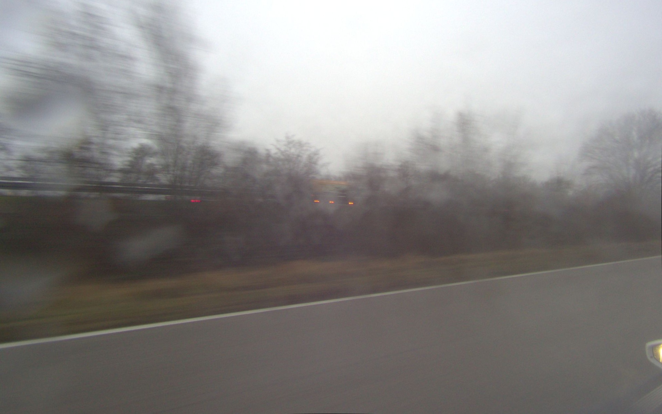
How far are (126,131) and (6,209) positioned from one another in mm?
3342

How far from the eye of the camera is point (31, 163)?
9.56 metres

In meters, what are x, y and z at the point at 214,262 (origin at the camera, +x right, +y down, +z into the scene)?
(-3.27, 1.40, 9.30)

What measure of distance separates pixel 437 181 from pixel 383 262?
7493 mm

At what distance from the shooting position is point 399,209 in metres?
15.1

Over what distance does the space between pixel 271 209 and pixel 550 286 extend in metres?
8.18

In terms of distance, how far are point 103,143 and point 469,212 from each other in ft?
49.7

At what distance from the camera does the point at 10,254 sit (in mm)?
7458

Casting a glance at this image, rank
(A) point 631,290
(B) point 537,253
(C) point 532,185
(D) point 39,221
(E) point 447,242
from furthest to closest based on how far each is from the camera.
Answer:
(C) point 532,185, (E) point 447,242, (B) point 537,253, (D) point 39,221, (A) point 631,290

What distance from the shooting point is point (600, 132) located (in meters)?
33.4

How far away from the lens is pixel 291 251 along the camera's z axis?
413 inches

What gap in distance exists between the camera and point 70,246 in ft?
26.7

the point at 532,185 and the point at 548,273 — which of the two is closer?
the point at 548,273

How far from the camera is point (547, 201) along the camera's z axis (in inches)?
763

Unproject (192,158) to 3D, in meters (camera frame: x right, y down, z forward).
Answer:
(-5.06, -1.75, 12.17)

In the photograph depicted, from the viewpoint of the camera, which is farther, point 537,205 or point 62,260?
point 537,205

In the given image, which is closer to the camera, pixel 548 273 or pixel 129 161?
pixel 548 273

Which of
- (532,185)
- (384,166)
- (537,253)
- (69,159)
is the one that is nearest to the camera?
(69,159)

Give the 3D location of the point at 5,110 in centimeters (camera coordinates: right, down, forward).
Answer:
(-838, -242, 868)

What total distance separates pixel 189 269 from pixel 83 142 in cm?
509

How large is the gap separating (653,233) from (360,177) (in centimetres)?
2625

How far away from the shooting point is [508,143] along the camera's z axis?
18.6m

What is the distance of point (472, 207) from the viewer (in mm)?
16727
